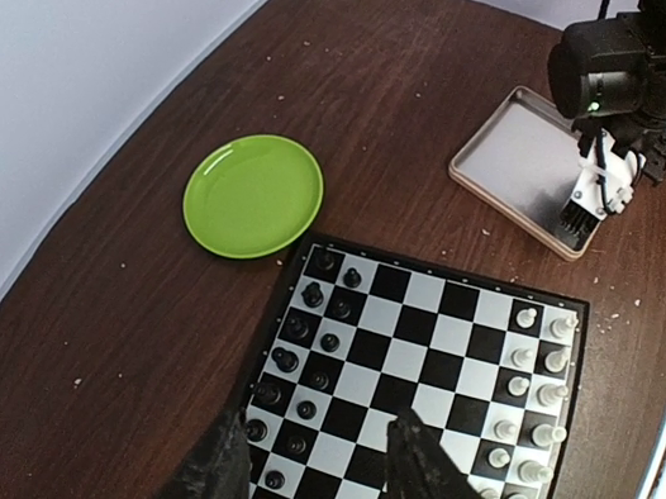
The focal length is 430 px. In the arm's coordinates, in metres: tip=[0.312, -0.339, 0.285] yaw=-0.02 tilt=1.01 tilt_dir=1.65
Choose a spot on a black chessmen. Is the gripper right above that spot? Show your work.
Black chessmen: at (285, 360)
Where the gripper would land: (365, 446)
Error right in the picture ≈ -0.063 m
Error up in the picture ≈ 0.072 m
Picture right, in the arm's axes = (cos(yaw), sin(yaw)) = (cos(-0.02), sin(-0.02)) = (1.000, -0.020)
Picture up, in the arm's axes = (-sin(yaw), cos(yaw)) = (0.020, 1.000)
Move = error right * picture right + error up * picture up = -0.063 * (1.000, -0.020) + 0.072 * (0.020, 1.000) = (-0.062, 0.073) m
New position = tip + move = (0.312, -0.339) + (-0.062, 0.073) = (0.250, -0.266) m
Length of the move = sqrt((-0.062)^2 + 0.073^2) = 0.096 m
Lined up (within 0.02 m)? 0.096 >= 0.02, so no
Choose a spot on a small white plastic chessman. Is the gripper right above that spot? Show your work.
Small white plastic chessman: at (547, 435)
Where the gripper would land: (365, 446)
Error right in the picture ≈ 0.148 m
Error up in the picture ≈ -0.007 m, ignoring height (the point only appears above the landing spot because of the viewpoint)
Picture right, in the arm's axes = (cos(yaw), sin(yaw)) = (cos(-0.02), sin(-0.02)) = (1.000, -0.020)
Picture up, in the arm's axes = (-sin(yaw), cos(yaw)) = (0.020, 1.000)
Move = error right * picture right + error up * picture up = 0.148 * (1.000, -0.020) + (-0.007) * (0.020, 1.000) = (0.148, -0.010) m
New position = tip + move = (0.312, -0.339) + (0.148, -0.010) = (0.460, -0.349) m
Length of the move = sqrt(0.148^2 + (-0.010)^2) = 0.148 m
Lined up (within 0.02 m)? 0.148 >= 0.02, so no
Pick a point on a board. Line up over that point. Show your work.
Board: at (429, 334)
Where the gripper would land: (365, 446)
Error right in the picture ≈ 0.057 m
Error up in the picture ≈ 0.091 m
Picture right, in the arm's axes = (cos(yaw), sin(yaw)) = (cos(-0.02), sin(-0.02)) = (1.000, -0.020)
Picture up, in the arm's axes = (-sin(yaw), cos(yaw)) = (0.020, 1.000)
Move = error right * picture right + error up * picture up = 0.057 * (1.000, -0.020) + 0.091 * (0.020, 1.000) = (0.059, 0.090) m
New position = tip + move = (0.312, -0.339) + (0.059, 0.090) = (0.371, -0.249) m
Length of the move = sqrt(0.059^2 + 0.090^2) = 0.108 m
Lined up before moving (within 0.02 m)? 0.108 >= 0.02, so no
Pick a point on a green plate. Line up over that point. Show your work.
Green plate: at (255, 194)
Where the gripper would land: (365, 446)
Error right in the picture ≈ -0.107 m
Error up in the picture ≈ 0.252 m
Picture right, in the arm's axes = (cos(yaw), sin(yaw)) = (cos(-0.02), sin(-0.02)) = (1.000, -0.020)
Picture up, in the arm's axes = (-sin(yaw), cos(yaw)) = (0.020, 1.000)
Move = error right * picture right + error up * picture up = -0.107 * (1.000, -0.020) + 0.252 * (0.020, 1.000) = (-0.102, 0.254) m
New position = tip + move = (0.312, -0.339) + (-0.102, 0.254) = (0.210, -0.085) m
Length of the move = sqrt((-0.102)^2 + 0.254^2) = 0.274 m
Lined up before moving (within 0.02 m)? 0.274 >= 0.02, so no
